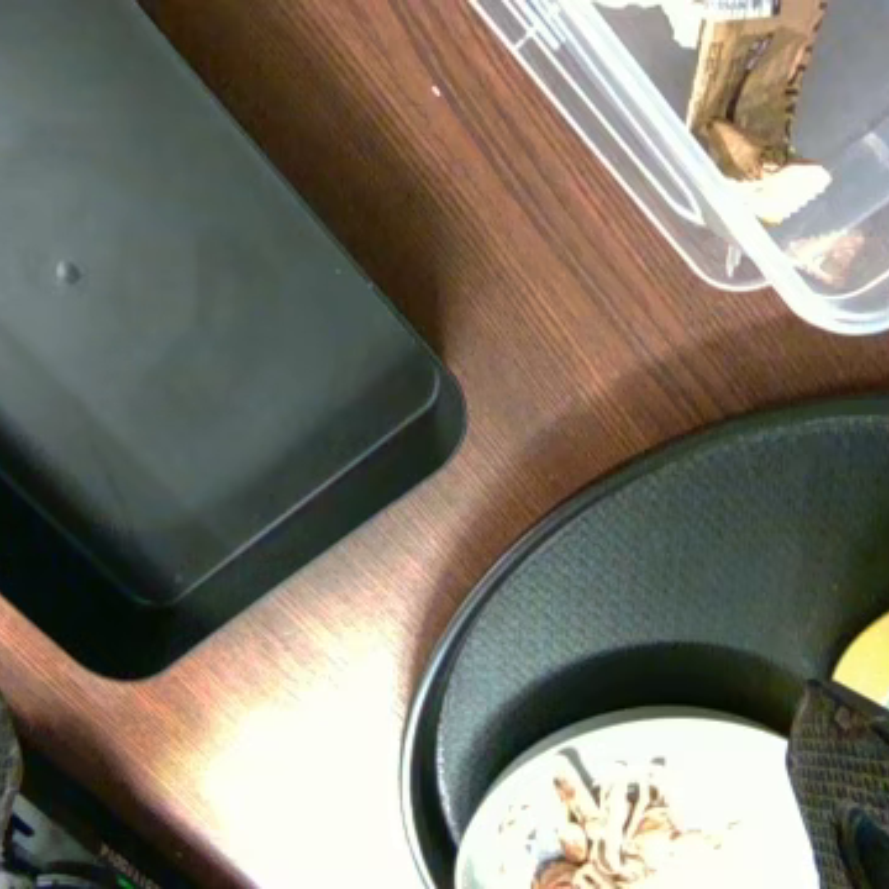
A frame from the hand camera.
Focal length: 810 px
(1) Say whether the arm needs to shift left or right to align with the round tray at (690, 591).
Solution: right
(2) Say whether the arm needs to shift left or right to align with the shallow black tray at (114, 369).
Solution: left
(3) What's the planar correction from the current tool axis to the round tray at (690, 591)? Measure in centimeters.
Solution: right: 11.6 cm; down: 12.7 cm
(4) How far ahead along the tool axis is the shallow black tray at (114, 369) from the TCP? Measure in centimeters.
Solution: approx. 22.1 cm
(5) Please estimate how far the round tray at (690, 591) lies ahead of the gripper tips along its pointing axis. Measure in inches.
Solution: approx. 7.9 in
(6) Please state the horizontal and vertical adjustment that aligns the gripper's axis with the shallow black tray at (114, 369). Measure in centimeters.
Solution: left: 11.4 cm; down: 3.7 cm
